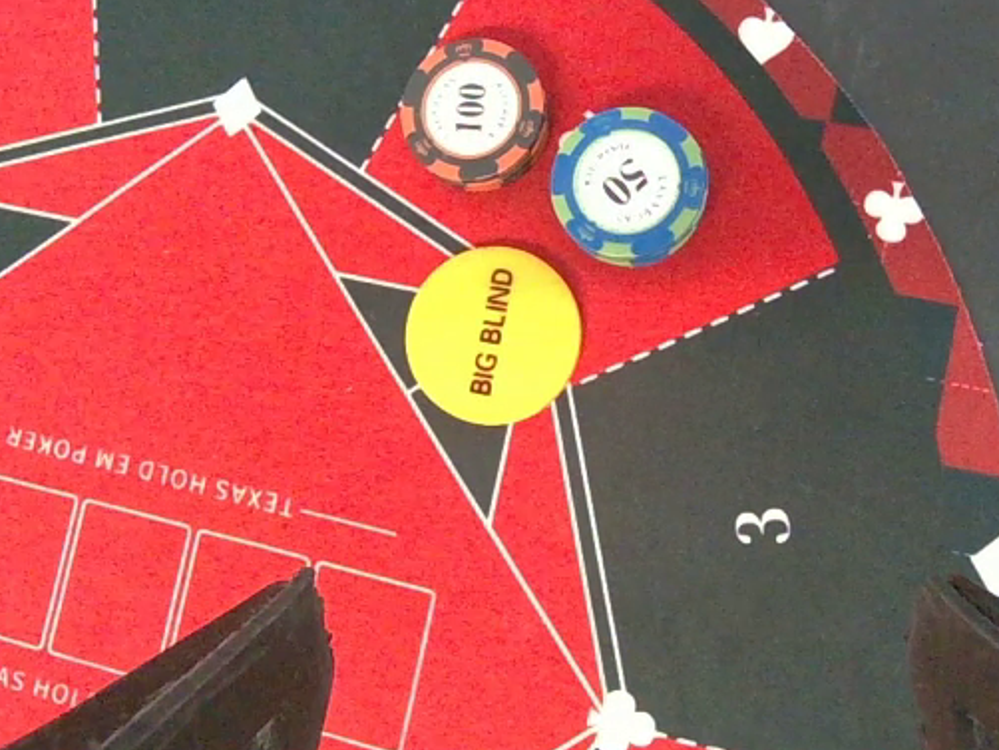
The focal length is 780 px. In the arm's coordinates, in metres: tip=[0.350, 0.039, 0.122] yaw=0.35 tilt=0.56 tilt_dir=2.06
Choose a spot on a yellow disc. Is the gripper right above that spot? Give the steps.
Yellow disc: at (492, 333)
Spot straight below the gripper: (651, 517)
Error right in the picture ~ -0.043 m
Error up in the picture ~ 0.049 m
Picture right, in the arm's axes = (cos(yaw), sin(yaw)) = (cos(0.35), sin(0.35)) = (0.939, 0.343)
Picture up, in the arm's axes = (-sin(yaw), cos(yaw)) = (-0.343, 0.939)
Move = error right * picture right + error up * picture up = -0.043 * (0.939, 0.343) + 0.049 * (-0.343, 0.939) = (-0.057, 0.031) m
Goal = tip + move = (0.350, 0.039) + (-0.057, 0.031) = (0.293, 0.070) m
Length of the move = sqrt((-0.057)**2 + 0.031**2) = 0.065 m
Lined up (within 0.02 m)? 0.065 >= 0.02, so no
